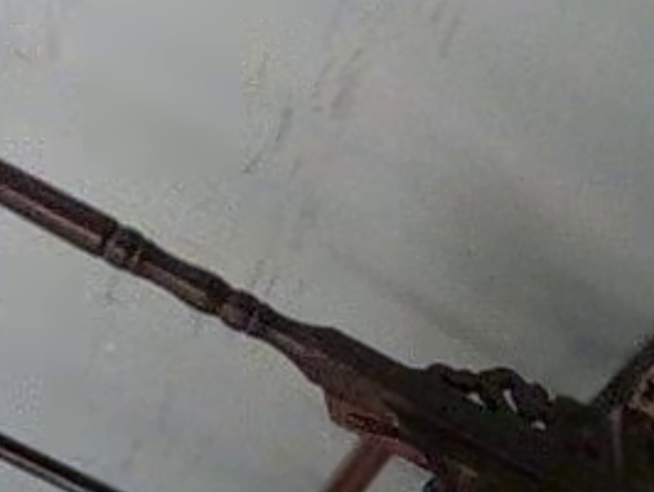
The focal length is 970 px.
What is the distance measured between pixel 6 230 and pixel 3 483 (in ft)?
0.62

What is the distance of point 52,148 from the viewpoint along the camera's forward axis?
42.8 centimetres

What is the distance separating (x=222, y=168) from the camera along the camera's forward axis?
413mm

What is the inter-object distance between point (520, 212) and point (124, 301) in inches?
7.86

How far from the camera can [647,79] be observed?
34.4 cm

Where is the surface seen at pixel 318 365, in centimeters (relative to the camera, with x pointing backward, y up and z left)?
(-30.3, -3.7, 0.2)

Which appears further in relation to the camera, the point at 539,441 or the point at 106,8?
the point at 106,8

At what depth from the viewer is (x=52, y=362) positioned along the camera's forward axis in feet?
1.69

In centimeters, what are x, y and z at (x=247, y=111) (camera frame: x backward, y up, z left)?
(-39.4, 5.3, 3.1)

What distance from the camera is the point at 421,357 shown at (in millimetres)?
449

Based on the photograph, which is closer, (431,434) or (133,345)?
(431,434)

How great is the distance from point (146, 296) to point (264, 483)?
13.4 centimetres

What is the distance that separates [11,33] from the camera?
399 mm

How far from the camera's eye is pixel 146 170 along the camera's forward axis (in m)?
0.42

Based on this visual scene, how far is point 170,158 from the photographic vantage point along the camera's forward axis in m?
0.42

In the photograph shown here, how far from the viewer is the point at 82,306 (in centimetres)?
48.4

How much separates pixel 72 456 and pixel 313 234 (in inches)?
9.04

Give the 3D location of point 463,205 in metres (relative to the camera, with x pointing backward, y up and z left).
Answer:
(-0.395, 0.016, -0.056)

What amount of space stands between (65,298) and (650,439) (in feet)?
0.94

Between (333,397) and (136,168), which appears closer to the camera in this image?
(333,397)

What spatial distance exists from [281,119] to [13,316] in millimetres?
196

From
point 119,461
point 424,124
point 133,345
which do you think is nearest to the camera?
point 424,124

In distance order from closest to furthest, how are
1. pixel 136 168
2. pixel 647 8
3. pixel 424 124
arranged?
pixel 647 8 → pixel 424 124 → pixel 136 168
